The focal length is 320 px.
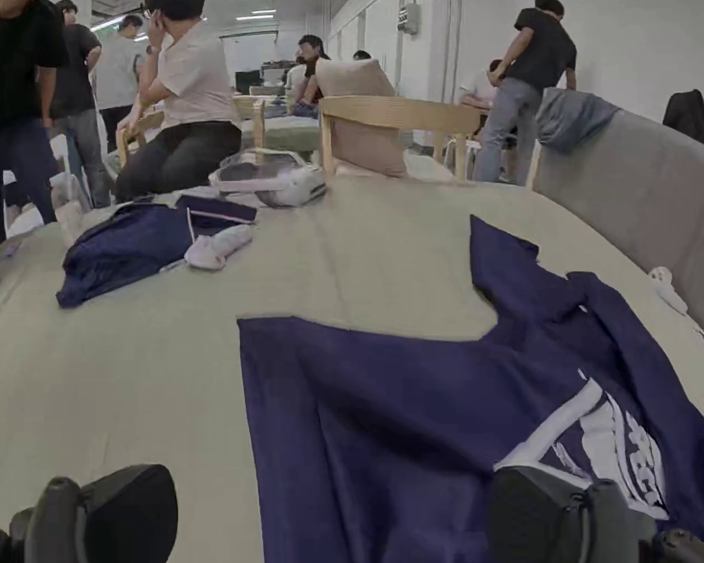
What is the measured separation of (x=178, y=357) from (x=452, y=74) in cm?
389.1

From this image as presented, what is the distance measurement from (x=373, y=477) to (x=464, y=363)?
14.6 cm

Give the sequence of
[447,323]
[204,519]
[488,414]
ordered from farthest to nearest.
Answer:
[447,323] → [488,414] → [204,519]

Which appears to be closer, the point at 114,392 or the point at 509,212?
the point at 114,392

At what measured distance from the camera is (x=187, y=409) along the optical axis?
263mm

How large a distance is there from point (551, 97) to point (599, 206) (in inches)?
15.48

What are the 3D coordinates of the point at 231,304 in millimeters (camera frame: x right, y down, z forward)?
(-157, 28, 398)

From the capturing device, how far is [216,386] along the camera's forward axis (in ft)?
0.951

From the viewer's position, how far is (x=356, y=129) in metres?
0.923

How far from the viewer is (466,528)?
0.177 metres

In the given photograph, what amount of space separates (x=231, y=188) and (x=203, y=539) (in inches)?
27.40

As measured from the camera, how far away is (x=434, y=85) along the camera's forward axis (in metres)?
3.148

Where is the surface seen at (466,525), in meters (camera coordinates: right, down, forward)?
(0.089, 0.175, 0.179)

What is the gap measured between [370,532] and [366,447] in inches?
2.77

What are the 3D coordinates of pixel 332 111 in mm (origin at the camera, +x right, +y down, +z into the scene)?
(-52, -530, 910)

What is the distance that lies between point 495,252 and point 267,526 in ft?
1.631

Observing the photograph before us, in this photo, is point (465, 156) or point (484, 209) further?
point (465, 156)

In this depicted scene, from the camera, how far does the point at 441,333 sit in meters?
0.376

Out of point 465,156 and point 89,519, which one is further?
point 465,156

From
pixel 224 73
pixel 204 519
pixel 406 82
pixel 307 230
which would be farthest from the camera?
pixel 406 82

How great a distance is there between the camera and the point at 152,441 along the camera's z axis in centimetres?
22.9

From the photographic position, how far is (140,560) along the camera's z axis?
48 millimetres

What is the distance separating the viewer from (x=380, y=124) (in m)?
0.849
